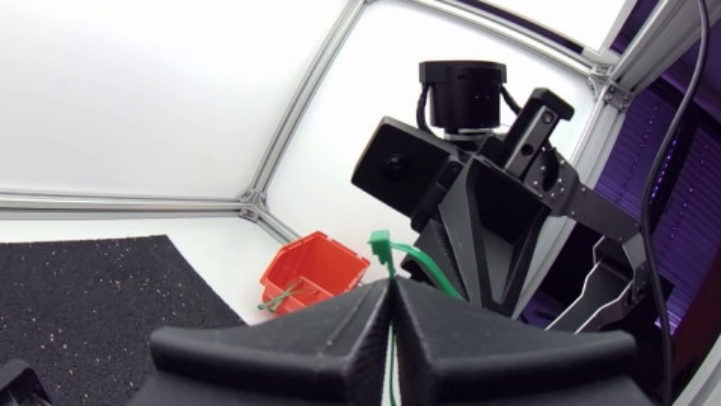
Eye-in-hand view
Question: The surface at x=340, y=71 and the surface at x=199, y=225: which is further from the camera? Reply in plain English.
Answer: The more distant is the surface at x=340, y=71.

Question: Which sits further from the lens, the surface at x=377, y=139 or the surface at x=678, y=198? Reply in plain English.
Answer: The surface at x=678, y=198 is farther.

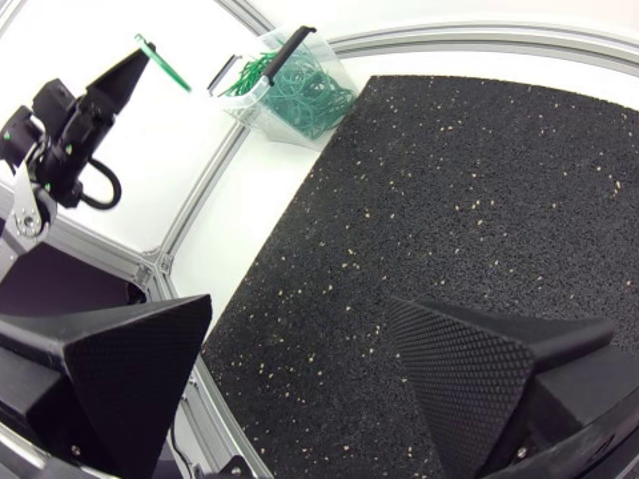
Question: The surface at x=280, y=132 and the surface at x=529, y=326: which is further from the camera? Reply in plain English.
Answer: The more distant is the surface at x=280, y=132.

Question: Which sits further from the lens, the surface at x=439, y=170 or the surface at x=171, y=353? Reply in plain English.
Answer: The surface at x=439, y=170 is farther.

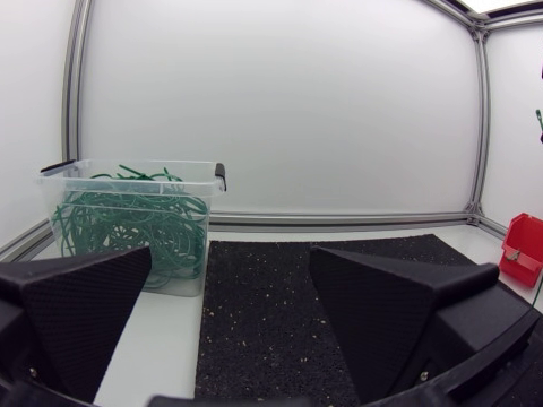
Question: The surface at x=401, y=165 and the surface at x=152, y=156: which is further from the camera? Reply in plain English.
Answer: The more distant is the surface at x=401, y=165.

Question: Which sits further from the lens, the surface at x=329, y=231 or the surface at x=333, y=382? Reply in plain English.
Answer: The surface at x=329, y=231 is farther.

